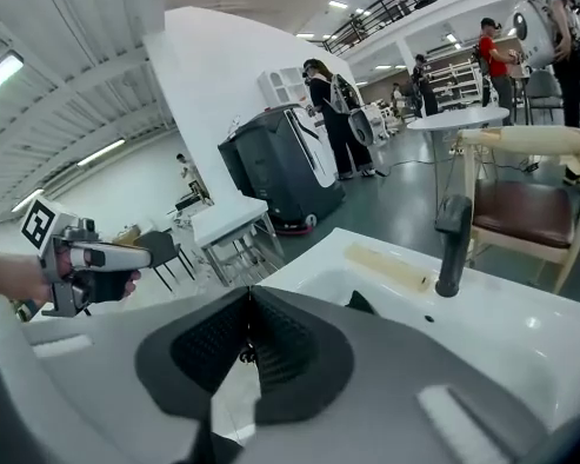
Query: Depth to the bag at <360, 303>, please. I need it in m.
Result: approximately 0.44 metres
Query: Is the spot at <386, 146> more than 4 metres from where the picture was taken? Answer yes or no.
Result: no
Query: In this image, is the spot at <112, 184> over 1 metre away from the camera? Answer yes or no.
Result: yes
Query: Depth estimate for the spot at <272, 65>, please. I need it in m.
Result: approximately 2.17 metres
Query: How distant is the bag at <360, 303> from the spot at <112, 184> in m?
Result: approximately 5.42 metres
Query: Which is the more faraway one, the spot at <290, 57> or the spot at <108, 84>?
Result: the spot at <290, 57>
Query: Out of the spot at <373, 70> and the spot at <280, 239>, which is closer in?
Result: the spot at <280, 239>
